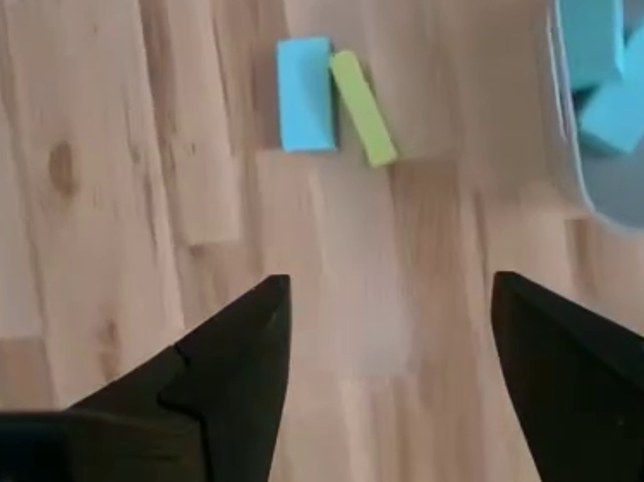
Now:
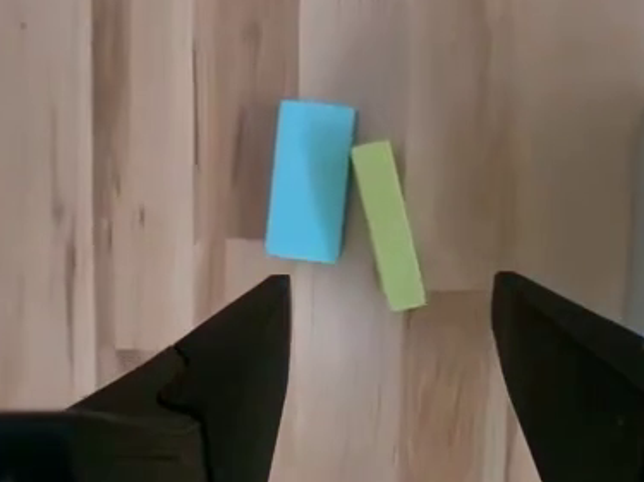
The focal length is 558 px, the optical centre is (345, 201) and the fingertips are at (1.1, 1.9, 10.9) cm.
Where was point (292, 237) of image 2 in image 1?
[300, 137]
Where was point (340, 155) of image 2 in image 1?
[323, 71]
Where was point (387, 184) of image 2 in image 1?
[357, 82]
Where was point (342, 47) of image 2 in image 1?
out of view
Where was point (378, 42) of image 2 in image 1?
out of view
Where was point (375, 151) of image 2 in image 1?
[344, 59]
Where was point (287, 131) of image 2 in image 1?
[285, 64]
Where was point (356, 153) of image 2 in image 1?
[333, 65]
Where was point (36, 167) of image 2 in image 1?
[116, 127]
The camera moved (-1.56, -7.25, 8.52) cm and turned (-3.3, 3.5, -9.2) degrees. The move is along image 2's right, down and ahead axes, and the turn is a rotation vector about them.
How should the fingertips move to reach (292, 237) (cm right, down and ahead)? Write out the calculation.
In image 1: (300, 137)
Lens distortion: small
Corrected for the turn = (300, 137) rotated by (3.3, -3.5, 9.2) degrees = (279, 95)
Shift in y = 95 - 237 = -142 px
Pixels from centre = 95 - 201 = -106 px
Depth = (focal length · move down - pixels from centre · move ahead) / shift = (558 · (-7.25) - (-106) · 8.52) / (-142) = (-4045.5 - (-903.12)) / (-142) = -3142.38 / (-142) = 22.1 cm
Right of the camera = (x - centre x) · depth / focal length = (292 - 345) · 22.1 / 558 = -2.1 cm
Down from the camera = (y - centre y) · depth / focal length = (237 - 201) · 22.1 / 558 = 1.4 cm
Offset = (right, down, depth) - fingertips = (-2.1, 1.4, 22.1) - (1.1, 1.9, 10.9) = (-3.2, -0.5, 11.2) cm
Would the fingertips close on that exact spot? no
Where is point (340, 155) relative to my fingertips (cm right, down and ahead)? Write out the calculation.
In image 1: (323, 71)
Lens distortion: small
Corrected for the turn = (323, 71) rotated by (3.3, -3.5, 9.2) degrees = (312, 32)
Shift in y = 32 - 155 = -123 px
Pixels from centre = 32 - 201 = -169 px
Depth = (focal length · move down - pixels from centre · move ahead) / shift = (558 · (-7.25) - (-169) · 8.52) / (-123) = (-4045.5 - (-1439.88)) / (-123) = -2605.62 / (-123) = 21.2 cm
Right of the camera = (x - centre x) · depth / focal length = (340 - 345) · 21.2 / 558 = -0.2 cm
Down from the camera = (y - centre y) · depth / focal length = (155 - 201) · 21.2 / 558 = -1.7 cm
Offset = (right, down, depth) - fingertips = (-0.2, -1.7, 21.2) - (1.1, 1.9, 10.9) = (-1.3, -3.6, 10.3) cm
Would the fingertips close on that exact spot? no
